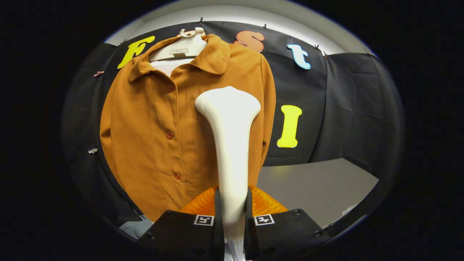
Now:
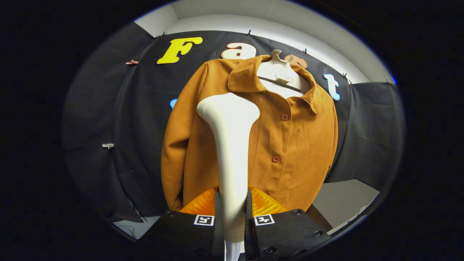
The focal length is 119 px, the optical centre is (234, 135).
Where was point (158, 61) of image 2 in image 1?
[118, 66]
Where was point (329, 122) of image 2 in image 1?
[252, 82]
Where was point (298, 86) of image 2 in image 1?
[199, 52]
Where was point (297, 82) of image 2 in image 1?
[199, 50]
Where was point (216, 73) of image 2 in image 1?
[127, 71]
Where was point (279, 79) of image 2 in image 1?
[174, 54]
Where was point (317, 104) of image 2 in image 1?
[218, 63]
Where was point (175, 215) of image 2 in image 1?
on the gripper
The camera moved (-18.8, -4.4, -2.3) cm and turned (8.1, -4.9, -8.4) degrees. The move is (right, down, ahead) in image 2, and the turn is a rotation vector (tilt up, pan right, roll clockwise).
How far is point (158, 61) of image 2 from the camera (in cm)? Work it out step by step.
In image 1: (118, 66)
Lens distortion: too large to triangulate
Estimated depth ~ 52.1 cm
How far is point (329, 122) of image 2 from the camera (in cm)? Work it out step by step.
In image 1: (252, 82)
Lens distortion: too large to triangulate
Estimated depth ~ 23.8 cm
